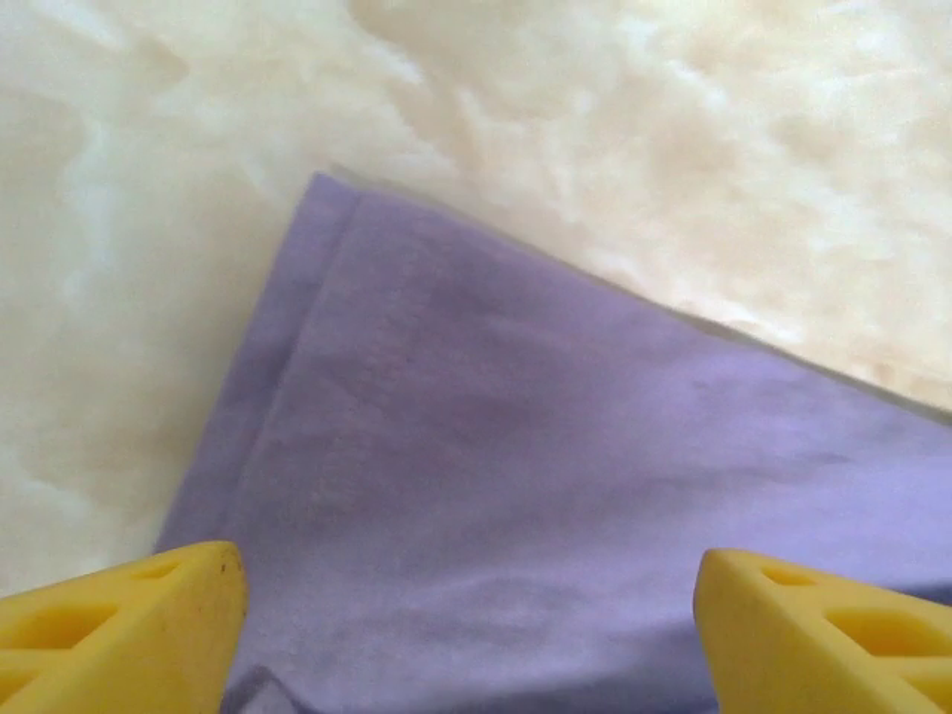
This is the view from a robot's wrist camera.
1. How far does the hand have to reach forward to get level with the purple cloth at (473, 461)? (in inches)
1.8 inches
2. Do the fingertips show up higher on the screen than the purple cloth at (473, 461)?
no
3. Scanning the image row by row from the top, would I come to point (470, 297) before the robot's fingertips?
yes
